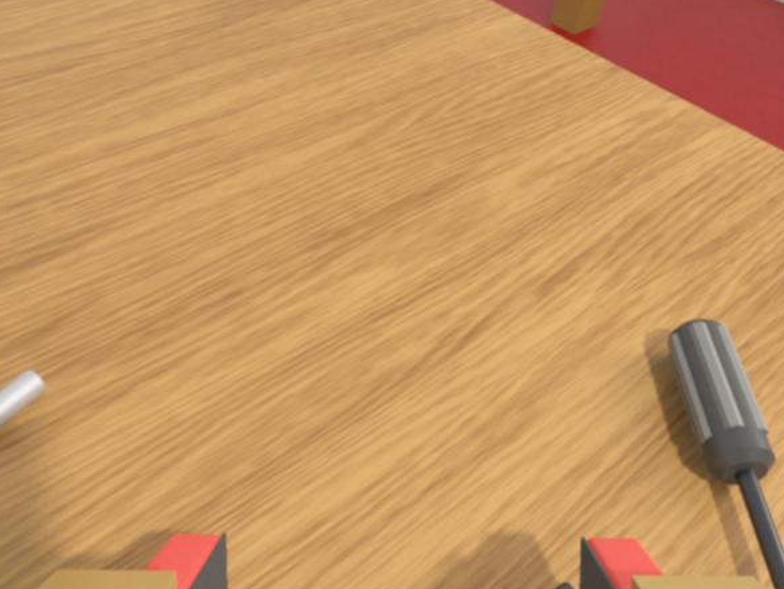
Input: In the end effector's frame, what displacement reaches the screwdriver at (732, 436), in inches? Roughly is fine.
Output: right by 4 inches, up by 1 inch, forward by 2 inches
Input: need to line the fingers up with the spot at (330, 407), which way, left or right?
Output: left
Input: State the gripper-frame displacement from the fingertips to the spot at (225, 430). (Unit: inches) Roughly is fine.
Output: left by 2 inches, up by 1 inch, forward by 2 inches
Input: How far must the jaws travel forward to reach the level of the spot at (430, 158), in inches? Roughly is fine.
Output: 7 inches
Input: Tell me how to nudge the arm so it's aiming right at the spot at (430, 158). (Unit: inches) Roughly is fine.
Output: right by 0 inches, up by 4 inches
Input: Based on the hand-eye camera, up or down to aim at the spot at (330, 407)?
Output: up
